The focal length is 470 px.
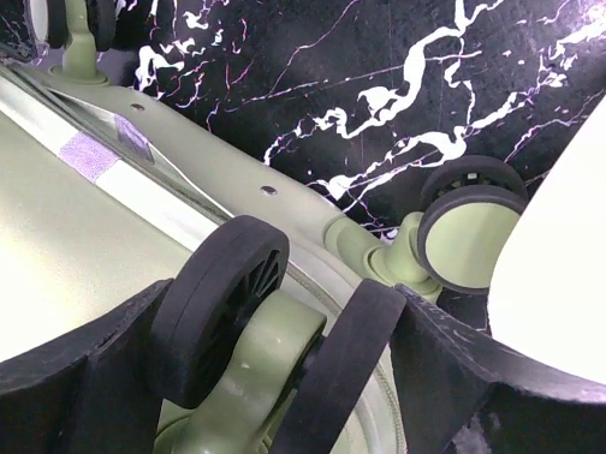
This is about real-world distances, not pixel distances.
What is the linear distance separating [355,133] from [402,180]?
0.04 meters

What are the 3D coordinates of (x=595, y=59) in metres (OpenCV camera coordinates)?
(0.133, -0.076, 0.217)

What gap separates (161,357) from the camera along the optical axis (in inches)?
4.21

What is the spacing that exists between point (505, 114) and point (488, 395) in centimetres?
20.0

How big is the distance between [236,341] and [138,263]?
0.293 feet

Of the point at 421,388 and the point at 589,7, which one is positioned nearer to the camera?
the point at 421,388

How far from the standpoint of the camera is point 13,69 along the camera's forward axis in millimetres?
280

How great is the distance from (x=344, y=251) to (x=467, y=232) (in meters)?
0.07

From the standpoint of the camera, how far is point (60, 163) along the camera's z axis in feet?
0.75

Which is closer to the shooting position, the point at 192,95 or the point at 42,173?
the point at 42,173

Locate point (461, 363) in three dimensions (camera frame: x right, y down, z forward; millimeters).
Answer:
(30, 26, 90)

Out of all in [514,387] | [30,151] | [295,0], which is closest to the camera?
[514,387]

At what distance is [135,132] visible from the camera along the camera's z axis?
0.27m

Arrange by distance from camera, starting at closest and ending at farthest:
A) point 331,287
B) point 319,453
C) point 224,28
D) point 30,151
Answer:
point 319,453 < point 331,287 < point 30,151 < point 224,28

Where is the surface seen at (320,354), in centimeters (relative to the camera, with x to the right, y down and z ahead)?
(0.4, 2.9, 10.4)

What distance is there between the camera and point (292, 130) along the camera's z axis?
31.6 centimetres

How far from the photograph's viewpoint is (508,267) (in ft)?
0.62

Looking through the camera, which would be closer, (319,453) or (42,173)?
(319,453)

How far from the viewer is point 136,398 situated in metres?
0.11

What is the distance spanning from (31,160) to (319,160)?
0.552ft

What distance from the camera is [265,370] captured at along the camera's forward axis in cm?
10.9

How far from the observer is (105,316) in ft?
0.36

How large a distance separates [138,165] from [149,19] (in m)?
0.18
